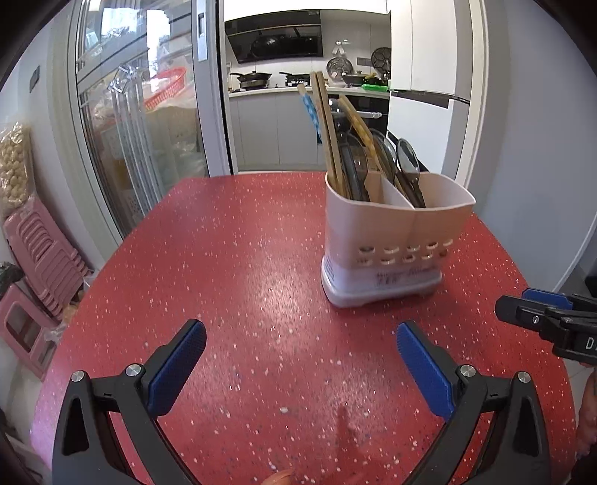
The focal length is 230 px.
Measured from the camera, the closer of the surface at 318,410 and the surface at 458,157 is the surface at 318,410.
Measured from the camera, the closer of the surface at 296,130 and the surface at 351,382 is the surface at 351,382.
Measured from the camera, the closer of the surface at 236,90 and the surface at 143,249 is the surface at 143,249.
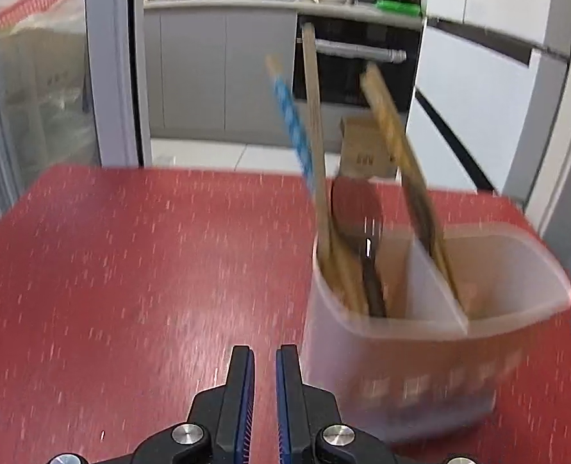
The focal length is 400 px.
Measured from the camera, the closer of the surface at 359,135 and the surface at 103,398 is the surface at 103,398.
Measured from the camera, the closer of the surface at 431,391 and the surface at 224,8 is the surface at 431,391.
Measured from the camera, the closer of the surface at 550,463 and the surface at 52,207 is the surface at 550,463.
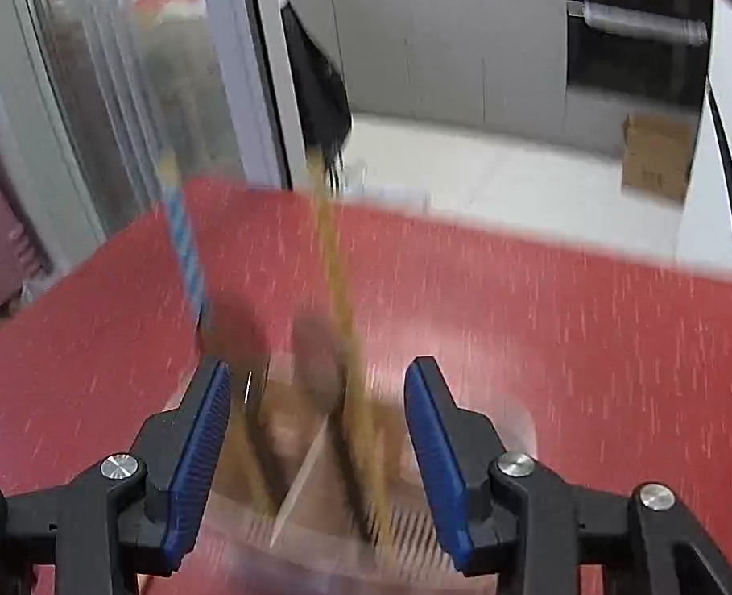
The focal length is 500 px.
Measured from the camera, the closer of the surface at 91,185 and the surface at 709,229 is the surface at 709,229.
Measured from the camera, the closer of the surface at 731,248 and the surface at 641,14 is the surface at 731,248.
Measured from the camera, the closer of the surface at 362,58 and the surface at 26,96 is the surface at 26,96.
